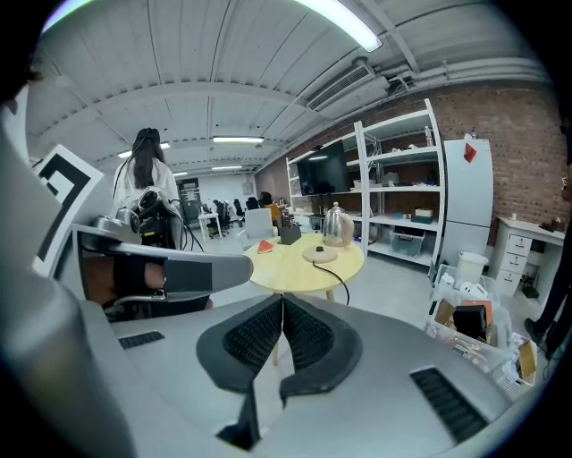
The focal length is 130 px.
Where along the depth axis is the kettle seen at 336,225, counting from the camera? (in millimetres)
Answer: 653
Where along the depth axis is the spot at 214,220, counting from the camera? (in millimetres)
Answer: 4266
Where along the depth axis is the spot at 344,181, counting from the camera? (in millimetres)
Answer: 1691
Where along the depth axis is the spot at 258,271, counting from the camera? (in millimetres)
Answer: 514
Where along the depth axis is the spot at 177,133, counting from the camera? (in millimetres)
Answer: 2280
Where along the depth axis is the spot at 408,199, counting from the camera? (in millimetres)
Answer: 1622
